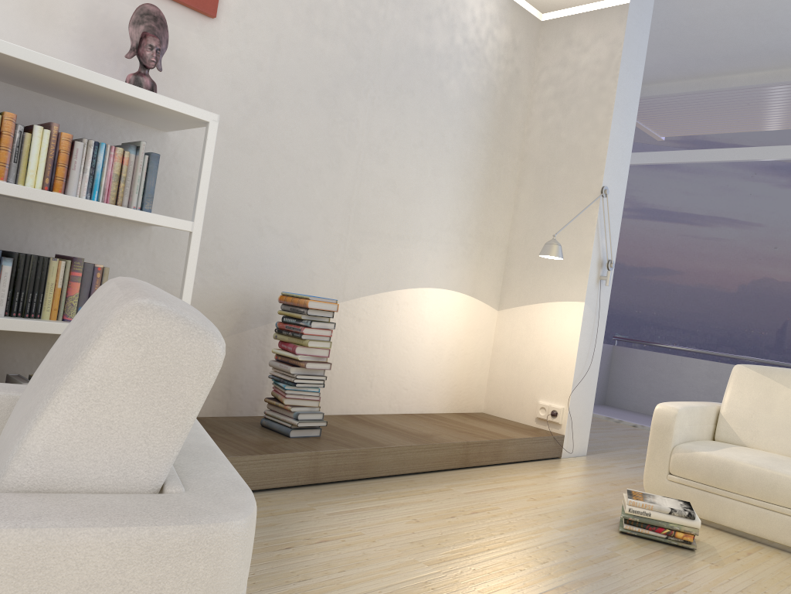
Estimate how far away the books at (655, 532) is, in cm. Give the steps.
Edge pixels: (624, 523), (694, 540)
Real span ≈ 33.4 cm
Apparent span = √((694 − 624)² + (540 − 523)²) = 72 px
Focal length ≈ 690 px
Depth = focal length × real span / apparent span = 690 × 33.4 / 72 = 320.1 cm
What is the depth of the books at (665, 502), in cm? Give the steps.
Edge pixels: (626, 496), (694, 512)
Real span ≈ 32.4 cm
Apparent span = √((694 − 626)² + (512 − 496)²) = 70 px
Depth = focal length × real span / apparent span = 690 × 32.4 / 70 = 319.4 cm
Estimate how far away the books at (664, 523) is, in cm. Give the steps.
Edge pixels: (621, 511), (698, 535)
Real span ≈ 37.5 cm
Apparent span = √((698 − 621)² + (535 − 511)²) = 81 px
Depth = focal length × real span / apparent span = 690 × 37.5 / 81 = 319.4 cm
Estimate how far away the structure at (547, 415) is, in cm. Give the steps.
Edge pixels: (537, 410), (563, 416)
Real span ≈ 18.9 cm
Apparent span = √((563 − 537)² + (416 − 410)²) = 27 px
Depth = focal length × real span / apparent span = 690 × 18.9 / 27 = 483.0 cm
